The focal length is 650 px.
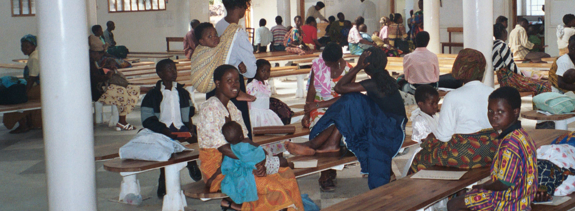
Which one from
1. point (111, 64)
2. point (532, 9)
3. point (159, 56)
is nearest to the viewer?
point (111, 64)

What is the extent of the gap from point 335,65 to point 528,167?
2.51 m

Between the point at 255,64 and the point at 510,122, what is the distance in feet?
7.01

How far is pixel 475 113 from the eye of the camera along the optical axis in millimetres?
3758

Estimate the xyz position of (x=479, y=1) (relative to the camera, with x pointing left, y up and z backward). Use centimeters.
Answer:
(-234, 126, -785)

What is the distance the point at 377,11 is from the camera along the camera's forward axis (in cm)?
1930

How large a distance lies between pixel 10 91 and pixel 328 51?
14.0 ft

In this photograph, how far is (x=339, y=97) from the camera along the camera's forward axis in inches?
187

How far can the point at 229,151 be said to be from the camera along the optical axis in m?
3.72

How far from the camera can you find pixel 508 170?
2.95m

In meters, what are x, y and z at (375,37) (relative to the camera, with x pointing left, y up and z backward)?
(-1.86, 1.44, -13.70)

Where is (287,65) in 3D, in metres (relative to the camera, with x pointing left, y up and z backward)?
(0.01, 0.78, -12.80)

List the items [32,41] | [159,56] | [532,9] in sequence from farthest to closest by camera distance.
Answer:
[532,9] > [159,56] > [32,41]

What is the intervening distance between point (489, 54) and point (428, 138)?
4325 mm

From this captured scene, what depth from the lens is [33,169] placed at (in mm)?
6346

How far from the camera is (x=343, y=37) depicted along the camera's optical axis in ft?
50.0

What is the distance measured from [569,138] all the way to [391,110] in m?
1.22

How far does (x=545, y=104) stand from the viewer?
18.4 feet

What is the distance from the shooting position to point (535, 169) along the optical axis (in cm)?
300

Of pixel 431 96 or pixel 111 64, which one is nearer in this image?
pixel 431 96

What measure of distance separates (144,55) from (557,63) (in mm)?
10155

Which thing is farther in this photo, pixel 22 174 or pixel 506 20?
pixel 506 20
